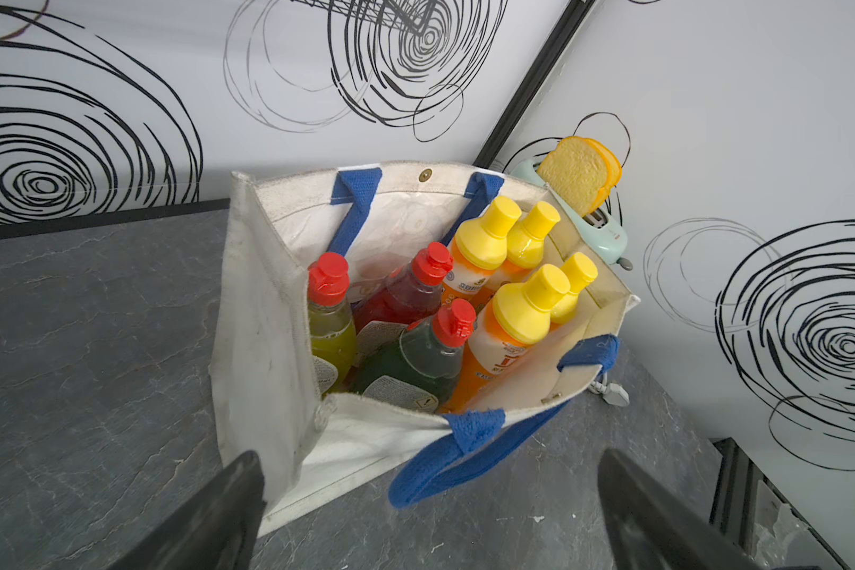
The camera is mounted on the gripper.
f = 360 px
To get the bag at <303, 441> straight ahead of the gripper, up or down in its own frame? down
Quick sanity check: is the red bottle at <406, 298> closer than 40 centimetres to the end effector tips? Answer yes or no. yes
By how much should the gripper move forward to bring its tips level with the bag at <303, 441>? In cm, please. 3.9
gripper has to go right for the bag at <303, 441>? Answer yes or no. no
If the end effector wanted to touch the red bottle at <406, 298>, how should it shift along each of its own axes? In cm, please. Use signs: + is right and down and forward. (-2.0, 7.9, 20.0)
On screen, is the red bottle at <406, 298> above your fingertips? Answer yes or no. yes
